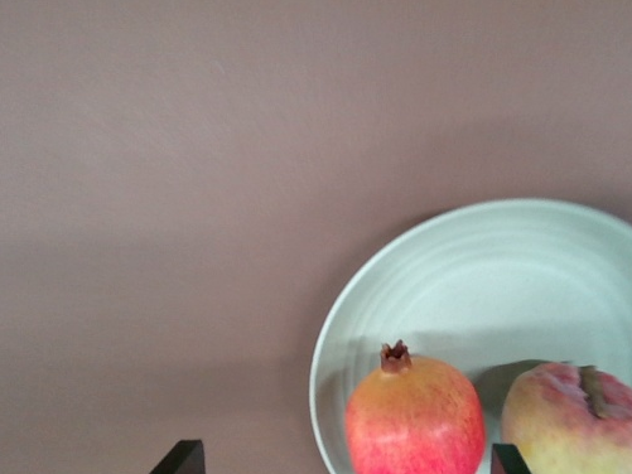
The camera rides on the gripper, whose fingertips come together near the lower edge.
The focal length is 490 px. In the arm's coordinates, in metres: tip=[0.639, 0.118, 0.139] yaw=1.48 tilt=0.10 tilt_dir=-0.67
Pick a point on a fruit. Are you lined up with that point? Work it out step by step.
Fruit: pixel (413, 414)
Going straight down, the gripper lands at: (375, 334)
Offset right in the image ≈ 0.021 m
Offset up in the image ≈ -0.019 m
Image right, in the arm's axes = (cos(yaw), sin(yaw)) = (cos(1.48), sin(1.48)) = (0.091, 0.996)
Image up, in the arm's axes = (-sin(yaw), cos(yaw)) = (-0.996, 0.091)
Move = offset right * image right + offset up * image up = 0.021 * (0.091, 0.996) + (-0.019) * (-0.996, 0.091) = (0.021, 0.019) m
New position = tip + move = (0.639, 0.118) + (0.021, 0.019) = (0.660, 0.137) m
Distance to move = sqrt(0.021^2 + 0.019^2) = 0.028 m
Lined up (within 0.02 m)? 0.028 >= 0.02, so no
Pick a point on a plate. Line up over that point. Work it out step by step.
Plate: pixel (491, 286)
Going straight down, the gripper lands at: (375, 334)
Offset right in the image ≈ 0.069 m
Offset up in the image ≈ 0.027 m
Image right, in the arm's axes = (cos(yaw), sin(yaw)) = (cos(1.48), sin(1.48)) = (0.091, 0.996)
Image up, in the arm's axes = (-sin(yaw), cos(yaw)) = (-0.996, 0.091)
Move = offset right * image right + offset up * image up = 0.069 * (0.091, 0.996) + 0.027 * (-0.996, 0.091) = (-0.021, 0.071) m
New position = tip + move = (0.639, 0.118) + (-0.021, 0.071) = (0.618, 0.189) m
Distance to move = sqrt((-0.021)^2 + 0.071^2) = 0.074 m
Lined up already (within 0.02 m)? 0.074 >= 0.02, so no
